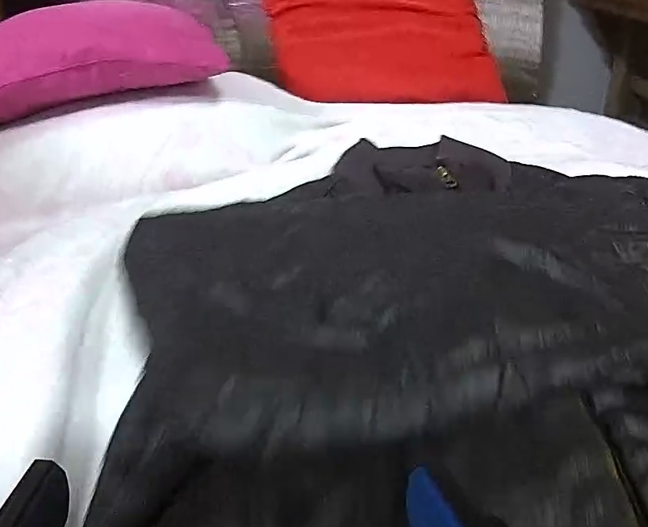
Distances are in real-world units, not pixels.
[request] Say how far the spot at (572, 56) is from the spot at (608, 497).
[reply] The estimated distance from the spot at (608, 497) to the spot at (572, 56) is 1133 millimeters.
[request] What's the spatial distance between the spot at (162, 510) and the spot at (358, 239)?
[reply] The spot at (162, 510) and the spot at (358, 239) sit about 173 millimeters from each other.
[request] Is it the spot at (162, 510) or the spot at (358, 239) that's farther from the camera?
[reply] Out of the spot at (162, 510) and the spot at (358, 239), the one further from the camera is the spot at (358, 239).
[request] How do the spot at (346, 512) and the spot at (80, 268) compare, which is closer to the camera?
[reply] Between the spot at (346, 512) and the spot at (80, 268), the lens is nearest to the spot at (346, 512).
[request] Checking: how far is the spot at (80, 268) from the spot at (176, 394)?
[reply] distance from the spot at (80, 268) to the spot at (176, 394) is roughly 208 millimeters
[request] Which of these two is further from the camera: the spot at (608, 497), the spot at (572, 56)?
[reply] Comparing how far the spot at (608, 497) and the spot at (572, 56) are from the camera, the farther is the spot at (572, 56).
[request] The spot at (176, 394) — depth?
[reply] The spot at (176, 394) has a depth from the camera of 196 millimeters.
